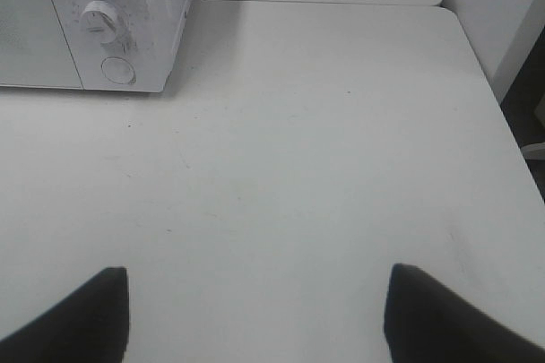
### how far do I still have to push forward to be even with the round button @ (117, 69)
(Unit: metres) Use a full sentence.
In the gripper's forward direction, the gap from the tips to the round button @ (117, 69) measures 0.411 metres.

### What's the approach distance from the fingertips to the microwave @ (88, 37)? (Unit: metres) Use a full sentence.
The remaining forward travel before the fingers are even with the microwave @ (88, 37) is 0.392 metres.

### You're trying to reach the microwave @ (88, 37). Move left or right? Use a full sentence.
With the gripper as reference, the microwave @ (88, 37) sits to the left.

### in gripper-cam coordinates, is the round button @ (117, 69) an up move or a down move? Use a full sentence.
To aim directly at the round button @ (117, 69), the end effector must shift, in its own camera frame, up.

